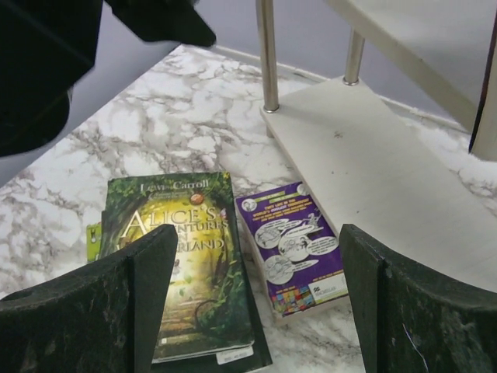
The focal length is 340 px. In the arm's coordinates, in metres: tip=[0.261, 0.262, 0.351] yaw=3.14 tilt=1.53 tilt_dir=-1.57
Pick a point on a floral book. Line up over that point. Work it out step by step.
Floral book: pixel (182, 200)
Going straight down, the gripper lands at: (281, 368)
Error right in the image ≈ -0.110 m
Error up in the image ≈ 0.164 m
Image right, in the arm's axes = (cos(yaw), sin(yaw)) = (cos(3.14), sin(3.14)) = (-1.000, 0.002)
Image up, in the arm's axes = (-sin(yaw), cos(yaw)) = (-0.002, -1.000)
Move = error right × image right + error up × image up = -0.110 × (-1.000, 0.002) + 0.164 × (-0.002, -1.000) = (0.110, -0.164) m
New position = tip + move = (0.261, 0.262) + (0.110, -0.164) = (0.371, 0.098) m
Length of the move = √(0.110² + (-0.164)²) = 0.197 m
Lined up before moving (within 0.02 m)? 0.197 ≥ 0.02, so no
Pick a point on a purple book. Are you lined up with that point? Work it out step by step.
Purple book: pixel (290, 232)
Going straight down, the gripper lands at: (281, 368)
Error right in the image ≈ 0.019 m
Error up in the image ≈ 0.174 m
Image right, in the arm's axes = (cos(yaw), sin(yaw)) = (cos(3.14), sin(3.14)) = (-1.000, 0.002)
Image up, in the arm's axes = (-sin(yaw), cos(yaw)) = (-0.002, -1.000)
Move = error right × image right + error up × image up = 0.019 × (-1.000, 0.002) + 0.174 × (-0.002, -1.000) = (-0.019, -0.174) m
New position = tip + move = (0.261, 0.262) + (-0.019, -0.174) = (0.242, 0.088) m
Length of the move = √((-0.019)² + (-0.174)²) = 0.175 m
Lined up (within 0.02 m)? 0.175 ≥ 0.02, so no
